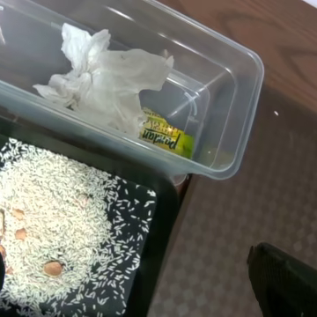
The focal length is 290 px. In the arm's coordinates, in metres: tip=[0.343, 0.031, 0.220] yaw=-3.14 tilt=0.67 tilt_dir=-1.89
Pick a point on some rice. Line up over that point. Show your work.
Rice: pixel (52, 211)
Where the gripper would land: (71, 225)
Gap right in the image ≈ -0.021 m
Gap up in the image ≈ 0.014 m
Image right, in the arm's axes = (cos(yaw), sin(yaw)) = (cos(-3.14), sin(-3.14)) = (-1.000, -0.002)
Image up, in the arm's axes = (-sin(yaw), cos(yaw)) = (0.002, -1.000)
Move = gap right · image right + gap up · image up = -0.021 · (-1.000, -0.002) + 0.014 · (0.002, -1.000) = (0.021, -0.014) m
New position = tip + move = (0.343, 0.031) + (0.021, -0.014) = (0.364, 0.017) m
Distance to move = √(0.021² + (-0.014)²) = 0.025 m
Lined up before the move (within 0.02 m)? 0.025 ≥ 0.02, so no
